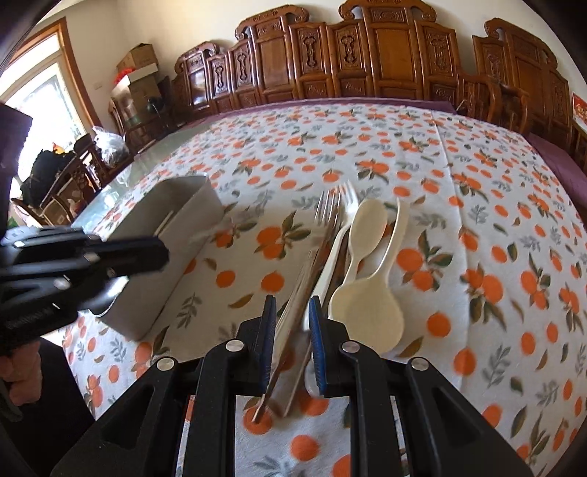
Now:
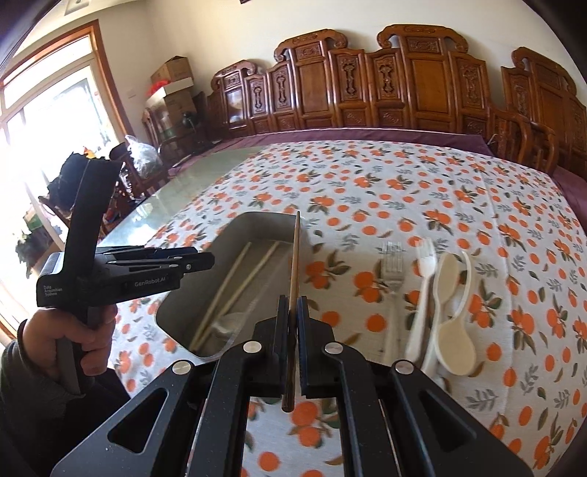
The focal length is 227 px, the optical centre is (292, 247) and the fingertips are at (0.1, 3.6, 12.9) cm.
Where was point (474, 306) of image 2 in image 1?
[409, 263]
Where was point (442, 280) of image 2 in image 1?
[361, 230]
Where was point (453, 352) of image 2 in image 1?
[368, 320]
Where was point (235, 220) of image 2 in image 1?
[154, 189]
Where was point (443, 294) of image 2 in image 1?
[361, 247]
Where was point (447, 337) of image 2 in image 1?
[359, 299]
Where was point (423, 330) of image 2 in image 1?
[328, 290]
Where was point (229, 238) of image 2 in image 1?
[150, 208]
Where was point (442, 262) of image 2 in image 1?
[363, 209]
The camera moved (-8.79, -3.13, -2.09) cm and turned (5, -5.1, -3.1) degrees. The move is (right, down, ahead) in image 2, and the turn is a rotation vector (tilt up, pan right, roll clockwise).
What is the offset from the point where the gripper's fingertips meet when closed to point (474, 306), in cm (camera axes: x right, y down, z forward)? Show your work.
Match in image 1: (409, 263)
Lens distortion: too large to triangulate
Depth ≈ 18.4 cm
Right of the camera ≈ 20.2 cm
Down from the camera ≈ 6.5 cm
Offset = (right, down, depth) - fingertips = (20.2, 6.5, 18.4) - (0.1, 3.6, 12.9) = (20.1, 2.9, 5.5) cm
Between the fingers? no
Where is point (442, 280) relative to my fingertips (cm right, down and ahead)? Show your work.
Match in image 1: (361, 230)
Lens distortion: too large to triangulate
Depth ≈ 20.8 cm
Right of the camera ≈ 16.5 cm
Down from the camera ≈ 3.7 cm
Offset = (right, down, depth) - fingertips = (16.5, 3.7, 20.8) - (0.1, 3.6, 12.9) = (16.4, 0.1, 7.9) cm
Between the fingers? no
